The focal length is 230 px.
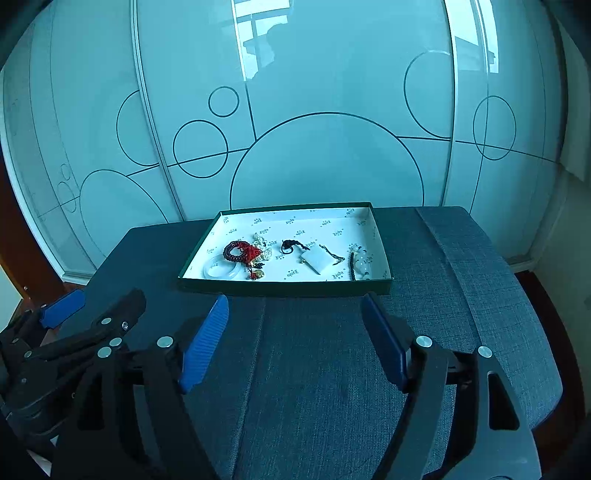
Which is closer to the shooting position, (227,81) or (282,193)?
(227,81)

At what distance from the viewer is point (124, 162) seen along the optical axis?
0.493 meters

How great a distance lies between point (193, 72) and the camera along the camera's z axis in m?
0.361

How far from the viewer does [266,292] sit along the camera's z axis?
32.5 cm

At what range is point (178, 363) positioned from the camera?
6.7 cm

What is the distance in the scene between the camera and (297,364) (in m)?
0.242

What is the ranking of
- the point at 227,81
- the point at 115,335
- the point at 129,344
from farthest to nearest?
the point at 227,81
the point at 129,344
the point at 115,335

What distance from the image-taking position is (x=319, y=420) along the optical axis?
0.183 metres

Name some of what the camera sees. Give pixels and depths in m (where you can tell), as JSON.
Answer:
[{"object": "shallow green box", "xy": [284, 286], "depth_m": 0.311}, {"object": "clear bangle", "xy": [222, 272]}, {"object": "white pendant", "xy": [317, 261], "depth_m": 0.366}, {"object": "beaded strand", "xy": [358, 266]}, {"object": "grey fabric counter", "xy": [314, 369], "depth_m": 0.234}]

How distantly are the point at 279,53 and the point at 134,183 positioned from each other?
529 millimetres

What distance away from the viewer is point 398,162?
46.9 cm

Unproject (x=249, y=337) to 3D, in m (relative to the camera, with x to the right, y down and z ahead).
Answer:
(-0.062, 0.131, 0.279)

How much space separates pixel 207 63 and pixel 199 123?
0.474ft

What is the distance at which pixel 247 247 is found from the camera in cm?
39.8

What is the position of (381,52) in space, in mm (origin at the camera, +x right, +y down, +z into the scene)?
(173, -378, 321)

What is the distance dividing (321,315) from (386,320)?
221 millimetres

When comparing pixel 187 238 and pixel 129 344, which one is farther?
pixel 187 238

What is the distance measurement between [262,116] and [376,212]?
0.325m
